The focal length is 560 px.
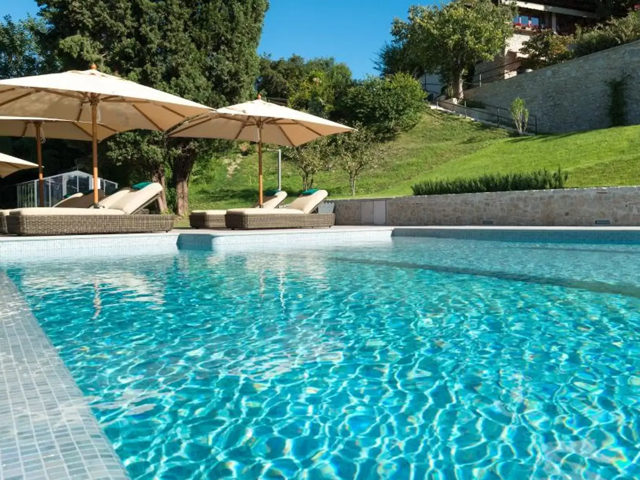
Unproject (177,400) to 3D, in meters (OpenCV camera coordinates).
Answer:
(-0.72, 0.85, 3.26)

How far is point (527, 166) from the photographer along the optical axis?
60.7ft

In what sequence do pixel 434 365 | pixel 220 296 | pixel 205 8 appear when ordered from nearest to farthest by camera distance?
pixel 434 365 < pixel 220 296 < pixel 205 8

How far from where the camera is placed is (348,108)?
2934 cm

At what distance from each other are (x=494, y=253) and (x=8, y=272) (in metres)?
7.16

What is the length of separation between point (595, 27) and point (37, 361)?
35.3m

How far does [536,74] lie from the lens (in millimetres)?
26627

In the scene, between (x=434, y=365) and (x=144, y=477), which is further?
(x=434, y=365)

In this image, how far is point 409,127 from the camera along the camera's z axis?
28891 millimetres

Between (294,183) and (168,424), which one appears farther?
(294,183)

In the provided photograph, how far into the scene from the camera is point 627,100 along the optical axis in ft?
71.7

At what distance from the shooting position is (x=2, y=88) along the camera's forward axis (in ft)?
36.9

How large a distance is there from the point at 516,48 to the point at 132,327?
35939 millimetres

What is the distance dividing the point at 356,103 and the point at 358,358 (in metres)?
26.3

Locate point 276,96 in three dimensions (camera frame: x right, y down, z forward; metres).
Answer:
(-2.83, -10.25, 40.65)

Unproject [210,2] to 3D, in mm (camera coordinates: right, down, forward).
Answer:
(-3455, -7854, 19125)

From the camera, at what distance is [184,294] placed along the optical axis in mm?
6581

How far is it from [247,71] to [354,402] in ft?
59.6

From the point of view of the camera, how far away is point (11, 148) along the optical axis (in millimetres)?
23412

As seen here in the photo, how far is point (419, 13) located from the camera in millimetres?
34103

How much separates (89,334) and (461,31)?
31.6 meters

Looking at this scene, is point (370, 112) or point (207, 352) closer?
point (207, 352)

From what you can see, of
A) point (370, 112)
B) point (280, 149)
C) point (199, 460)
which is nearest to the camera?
point (199, 460)
